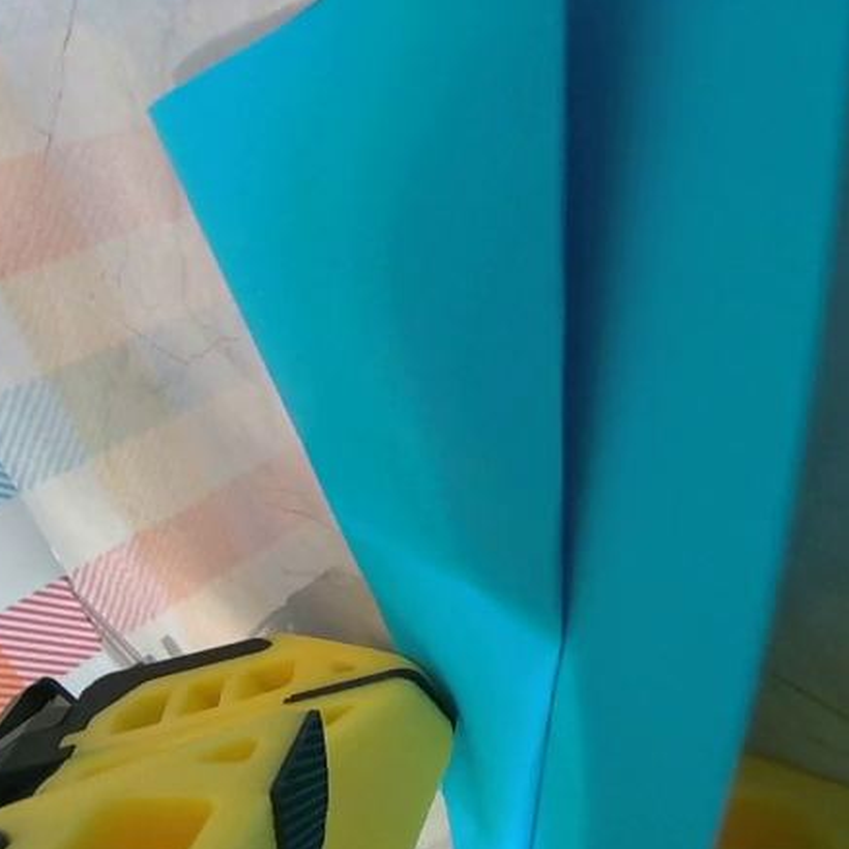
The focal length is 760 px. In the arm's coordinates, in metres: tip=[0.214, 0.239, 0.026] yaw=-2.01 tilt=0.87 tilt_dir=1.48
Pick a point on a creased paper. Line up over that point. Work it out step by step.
Creased paper: pixel (474, 343)
Going straight down, the gripper lands at: (506, 688)
Offset right in the picture ≈ -0.008 m
Offset up in the picture ≈ 0.048 m
Picture right, in the arm's axes = (cos(yaw), sin(yaw)) = (cos(-2.01), sin(-2.01)) = (-0.425, -0.905)
Picture up, in the arm's axes = (-sin(yaw), cos(yaw)) = (0.905, -0.425)
Move = offset right × picture right + offset up × picture up = -0.008 × (-0.425, -0.905) + 0.048 × (0.905, -0.425) = (0.047, -0.013) m
Goal = tip + move = (0.214, 0.239) + (0.047, -0.013) = (0.261, 0.226) m
Length of the move = √(0.047² + (-0.013)²) = 0.049 m
Lined up already (within 0.02 m)? 0.049 ≥ 0.02, so no
